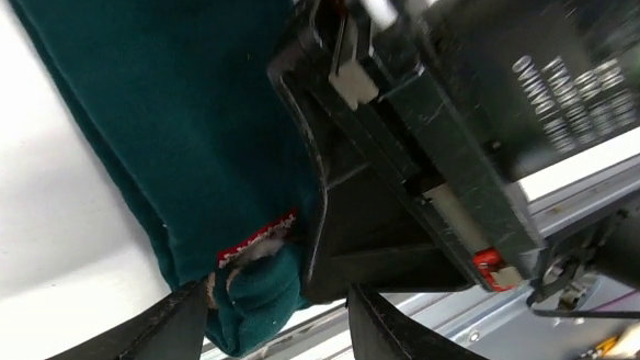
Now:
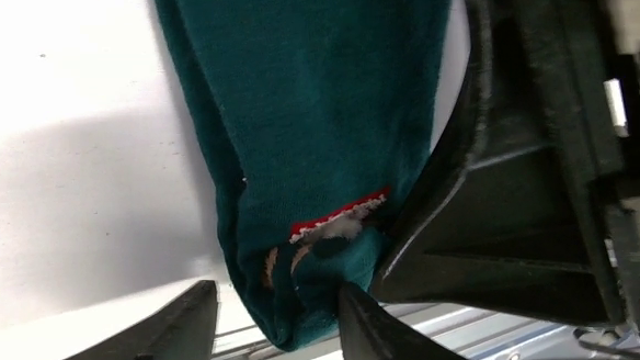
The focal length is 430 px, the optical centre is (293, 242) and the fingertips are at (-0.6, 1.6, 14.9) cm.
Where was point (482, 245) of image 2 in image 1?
[368, 238]
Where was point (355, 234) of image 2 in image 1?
[277, 251]
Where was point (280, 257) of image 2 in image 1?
[217, 280]
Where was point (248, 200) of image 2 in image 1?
[173, 241]
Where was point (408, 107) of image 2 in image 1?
[292, 137]
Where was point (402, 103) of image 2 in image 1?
[286, 140]
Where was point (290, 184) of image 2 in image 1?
[205, 222]
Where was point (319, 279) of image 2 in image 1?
[252, 292]
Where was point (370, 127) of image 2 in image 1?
[263, 165]
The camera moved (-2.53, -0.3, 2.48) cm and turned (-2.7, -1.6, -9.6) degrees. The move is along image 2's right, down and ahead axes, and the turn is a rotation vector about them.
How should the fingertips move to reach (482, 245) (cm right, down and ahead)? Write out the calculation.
Match in image 1: (368, 238)
Lens distortion: small
With the camera's turn undone = (368, 238) rotated by (2.7, 1.6, 9.6) degrees = (382, 231)
Disparity in x = 382 − 482 = -100 px
Pixels from centre = 382 − 293 = 89 px
Depth = (focal length × move right − pixels from centre × move ahead) ÷ disparity = (430 × (-2.53) − 89 × 2.48) ÷ (-100) = (-1087.9 − 220.72) ÷ (-100) = -1308.62 ÷ (-100) = 13.1 cm
Right of the camera = (x − centre x) × depth ÷ focal length = (482 − 293) × 13.1 ÷ 430 = 5.8 cm
Down from the camera = (y − centre y) × depth ÷ focal length = (245 − 242) × 13.1 ÷ 430 = 0.1 cm
Offset = (right, down, depth) − fingertips = (5.8, 0.1, 13.1) − (-0.6, 1.6, 14.9) = (6.4, -1.5, -1.8) cm
Would the fingertips close on that exact spot? no
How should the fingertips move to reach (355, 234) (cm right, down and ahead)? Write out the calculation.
Match in image 1: (277, 251)
Lens distortion: small
With the camera's turn undone = (277, 251) rotated by (2.7, 1.6, 9.6) degrees = (289, 229)
Disparity in x = 289 − 355 = -66 px
Pixels from centre = 289 − 293 = -4 px
Depth = (focal length × move right − pixels from centre × move ahead) ÷ disparity = (430 × (-2.53) − (-4) × 2.48) ÷ (-66) = (-1087.9 − (-9.92)) ÷ (-66) = -1077.98 ÷ (-66) = 16.3 cm
Right of the camera = (x − centre x) × depth ÷ focal length = (355 − 293) × 16.3 ÷ 430 = 2.4 cm
Down from the camera = (y − centre y) × depth ÷ focal length = (234 − 242) × 16.3 ÷ 430 = -0.3 cm
Offset = (right, down, depth) − fingertips = (2.4, -0.3, 16.3) − (-0.6, 1.6, 14.9) = (3.0, -1.9, 1.4) cm
Would the fingertips close on that exact spot? no
